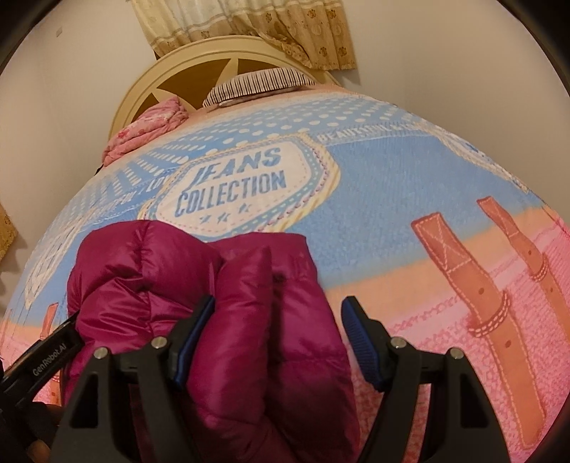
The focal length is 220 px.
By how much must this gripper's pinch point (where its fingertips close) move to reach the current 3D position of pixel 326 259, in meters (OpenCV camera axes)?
(0.042, -0.021, 0.064)

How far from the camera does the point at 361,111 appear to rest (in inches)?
20.62

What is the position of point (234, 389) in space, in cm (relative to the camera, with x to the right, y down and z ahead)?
(-1.5, 5.2, 6.3)

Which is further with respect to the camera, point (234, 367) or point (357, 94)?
point (357, 94)

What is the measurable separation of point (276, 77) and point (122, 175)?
0.96 meters

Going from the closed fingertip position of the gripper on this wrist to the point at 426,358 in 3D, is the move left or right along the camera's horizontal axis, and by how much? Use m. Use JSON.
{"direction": "right", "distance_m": 0.058}

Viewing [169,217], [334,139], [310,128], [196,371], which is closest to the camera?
[196,371]

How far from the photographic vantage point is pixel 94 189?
2.115ft

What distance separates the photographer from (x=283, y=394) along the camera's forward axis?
9.0cm

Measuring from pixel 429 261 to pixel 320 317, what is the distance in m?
0.12

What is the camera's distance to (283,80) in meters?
0.99

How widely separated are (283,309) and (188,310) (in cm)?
5.5

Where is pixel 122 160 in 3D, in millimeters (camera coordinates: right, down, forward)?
(-802, -420, 850)

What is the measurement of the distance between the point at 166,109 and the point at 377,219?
146.7cm

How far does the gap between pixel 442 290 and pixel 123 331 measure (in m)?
0.23

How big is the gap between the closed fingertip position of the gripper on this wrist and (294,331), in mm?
21

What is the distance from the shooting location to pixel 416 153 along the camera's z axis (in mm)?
300

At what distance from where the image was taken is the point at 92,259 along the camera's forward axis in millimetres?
106

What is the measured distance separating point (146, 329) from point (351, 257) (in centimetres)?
16.8

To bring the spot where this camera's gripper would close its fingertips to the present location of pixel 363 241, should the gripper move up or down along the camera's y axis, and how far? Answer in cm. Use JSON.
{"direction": "up", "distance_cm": 3.7}

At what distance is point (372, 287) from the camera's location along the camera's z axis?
6.39 inches

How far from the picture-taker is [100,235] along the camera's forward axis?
120 mm

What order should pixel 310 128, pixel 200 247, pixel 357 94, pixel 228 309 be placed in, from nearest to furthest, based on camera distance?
pixel 228 309 → pixel 200 247 → pixel 310 128 → pixel 357 94

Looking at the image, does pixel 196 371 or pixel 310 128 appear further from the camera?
pixel 310 128

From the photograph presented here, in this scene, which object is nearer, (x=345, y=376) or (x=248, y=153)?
(x=345, y=376)

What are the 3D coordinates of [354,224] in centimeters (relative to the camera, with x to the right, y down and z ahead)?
(7.8, -1.8, 21.6)

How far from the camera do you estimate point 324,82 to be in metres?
1.23
